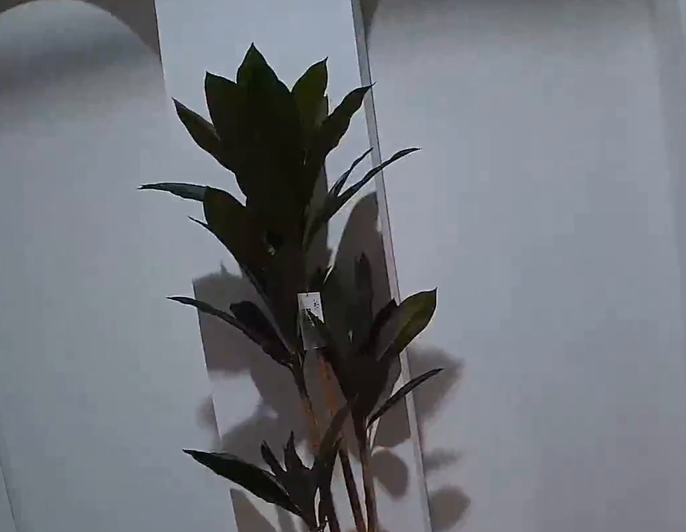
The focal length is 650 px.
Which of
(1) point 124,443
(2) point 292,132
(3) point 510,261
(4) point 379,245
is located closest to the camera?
(2) point 292,132

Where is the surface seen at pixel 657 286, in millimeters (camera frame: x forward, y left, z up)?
(1723, -878, -32)

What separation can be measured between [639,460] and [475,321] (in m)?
0.635

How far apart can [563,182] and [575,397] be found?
2.010 feet

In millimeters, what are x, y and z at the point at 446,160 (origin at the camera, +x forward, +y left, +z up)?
(1860, -283, 306)

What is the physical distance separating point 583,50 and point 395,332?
965 mm

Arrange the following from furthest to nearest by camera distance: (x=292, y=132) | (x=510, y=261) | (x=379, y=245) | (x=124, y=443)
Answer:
1. (x=124, y=443)
2. (x=510, y=261)
3. (x=379, y=245)
4. (x=292, y=132)

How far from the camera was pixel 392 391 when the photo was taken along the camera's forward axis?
67.37 inches

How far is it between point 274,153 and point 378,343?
1.675ft

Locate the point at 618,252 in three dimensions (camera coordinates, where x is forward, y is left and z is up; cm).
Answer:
(175.1, -76.7, 6.0)

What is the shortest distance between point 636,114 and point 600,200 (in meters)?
0.262

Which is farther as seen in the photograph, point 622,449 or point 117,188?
point 117,188

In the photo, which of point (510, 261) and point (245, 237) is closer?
point (245, 237)

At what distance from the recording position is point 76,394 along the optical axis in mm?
2027

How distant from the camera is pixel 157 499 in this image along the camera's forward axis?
1.965 metres

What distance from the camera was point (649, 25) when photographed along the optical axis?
1775mm

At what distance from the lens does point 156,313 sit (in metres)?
1.984

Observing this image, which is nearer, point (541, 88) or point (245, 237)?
point (245, 237)

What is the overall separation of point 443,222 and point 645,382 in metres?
0.743

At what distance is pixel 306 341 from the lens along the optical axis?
1513 millimetres

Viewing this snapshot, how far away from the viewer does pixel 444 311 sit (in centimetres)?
184.0

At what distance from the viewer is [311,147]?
147.4 centimetres

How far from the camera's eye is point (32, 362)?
2062mm
